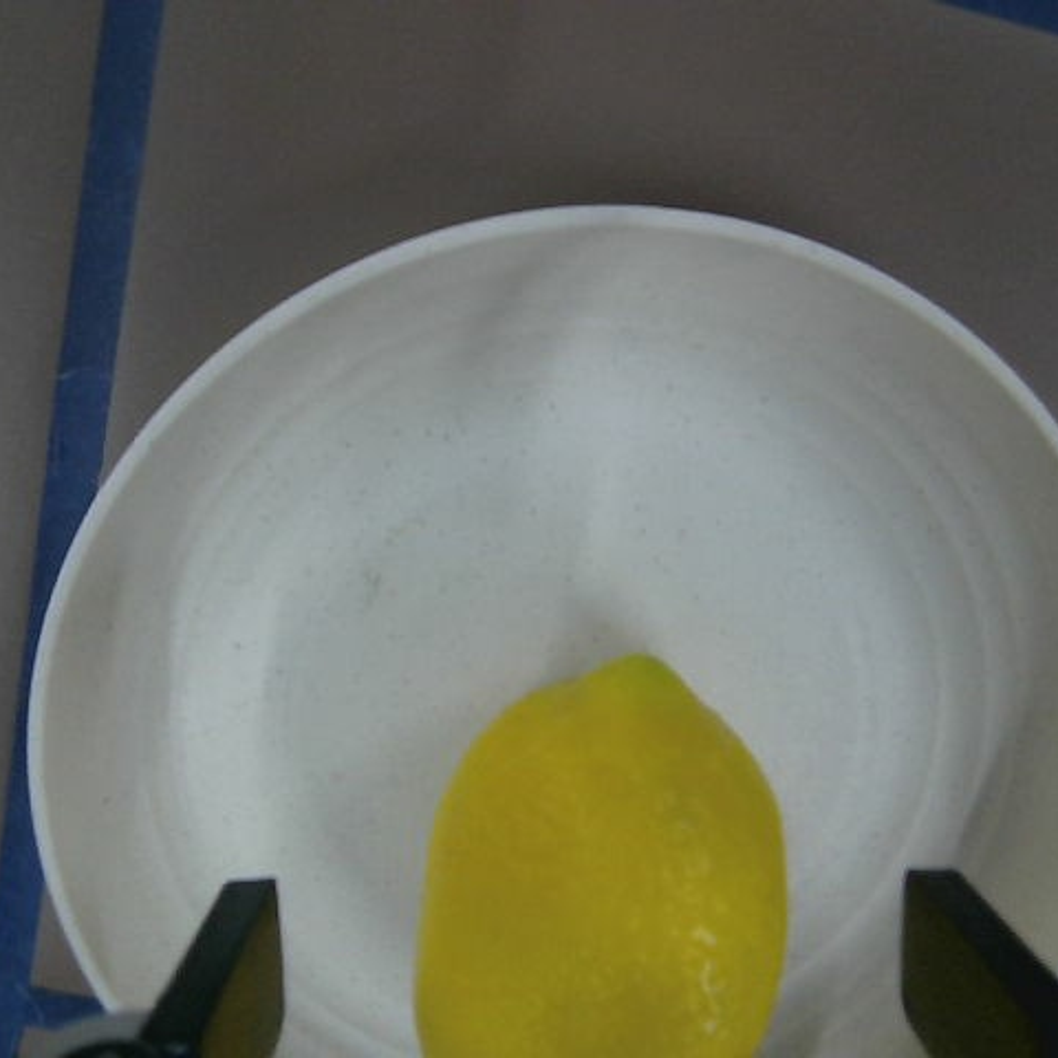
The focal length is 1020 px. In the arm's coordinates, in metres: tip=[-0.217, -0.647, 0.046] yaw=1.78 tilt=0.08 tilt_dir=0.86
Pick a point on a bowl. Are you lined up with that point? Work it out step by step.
Bowl: pixel (536, 446)
Where the gripper would land: (585, 900)
Gap right in the picture ≈ -0.003 m
Gap up in the picture ≈ 0.068 m
Picture right, in the arm's axes = (cos(yaw), sin(yaw)) = (cos(1.78), sin(1.78)) = (-0.208, 0.978)
Picture up, in the arm's axes = (-sin(yaw), cos(yaw)) = (-0.978, -0.208)
Move = gap right * picture right + gap up * picture up = -0.003 * (-0.208, 0.978) + 0.068 * (-0.978, -0.208) = (-0.066, -0.017) m
Target = tip + move = (-0.217, -0.647) + (-0.066, -0.017) = (-0.283, -0.664) m
Distance to move = sqrt((-0.066)^2 + (-0.017)^2) = 0.068 m
Lined up (within 0.02 m)? 0.068 >= 0.02, so no
